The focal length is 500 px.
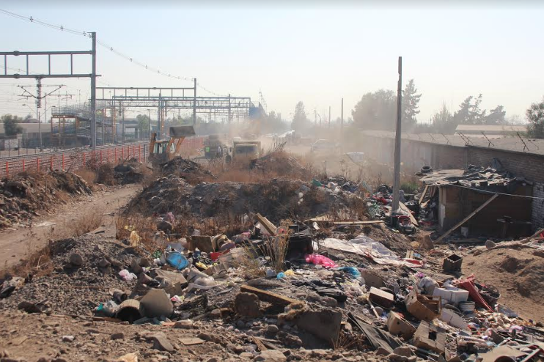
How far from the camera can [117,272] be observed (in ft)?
30.2

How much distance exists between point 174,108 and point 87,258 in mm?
57834

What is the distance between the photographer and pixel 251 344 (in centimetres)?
610

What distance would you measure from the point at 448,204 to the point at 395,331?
11130 millimetres

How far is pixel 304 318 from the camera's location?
6.58m

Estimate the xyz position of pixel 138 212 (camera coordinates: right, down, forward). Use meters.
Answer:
(-4.29, 1.03, 16.00)

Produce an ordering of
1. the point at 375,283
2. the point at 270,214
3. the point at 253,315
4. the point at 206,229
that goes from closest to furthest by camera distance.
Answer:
the point at 253,315 → the point at 375,283 → the point at 206,229 → the point at 270,214

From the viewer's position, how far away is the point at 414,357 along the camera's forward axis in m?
5.91

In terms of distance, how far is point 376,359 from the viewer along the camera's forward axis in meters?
5.84

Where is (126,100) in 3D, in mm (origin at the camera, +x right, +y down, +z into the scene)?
(-17052, -9493, 58094)

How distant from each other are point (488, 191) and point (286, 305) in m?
11.9

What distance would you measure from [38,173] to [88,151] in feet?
40.4

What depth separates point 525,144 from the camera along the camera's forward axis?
17953mm

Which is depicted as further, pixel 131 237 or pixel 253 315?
pixel 131 237

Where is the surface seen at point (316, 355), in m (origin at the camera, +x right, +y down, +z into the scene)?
(0.52, 2.04, 5.78)

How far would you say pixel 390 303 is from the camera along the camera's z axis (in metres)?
8.12

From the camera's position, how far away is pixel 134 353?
527cm

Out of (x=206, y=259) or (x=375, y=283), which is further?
(x=206, y=259)

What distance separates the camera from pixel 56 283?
8.37 m

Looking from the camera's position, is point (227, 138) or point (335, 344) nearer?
point (335, 344)

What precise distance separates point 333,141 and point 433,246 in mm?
43412

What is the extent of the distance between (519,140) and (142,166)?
1971cm

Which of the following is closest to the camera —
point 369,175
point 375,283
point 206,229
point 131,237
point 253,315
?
point 253,315
